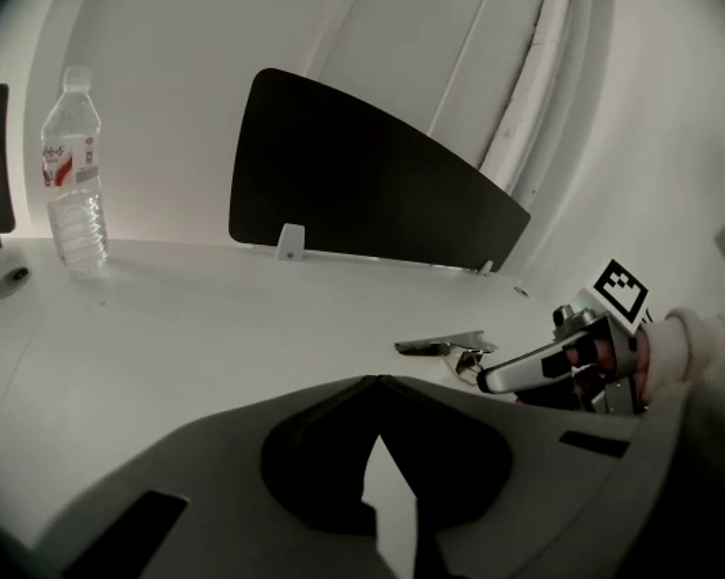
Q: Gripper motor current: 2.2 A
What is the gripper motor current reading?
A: The gripper motor current is 2.2 A.
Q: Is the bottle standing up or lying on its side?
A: The bottle is standing upright.
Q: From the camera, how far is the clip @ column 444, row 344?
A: 24.9 cm
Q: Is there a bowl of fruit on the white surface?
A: No, there is no bowl of fruit on the white surface.
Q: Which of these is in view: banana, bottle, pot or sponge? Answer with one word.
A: Bottle
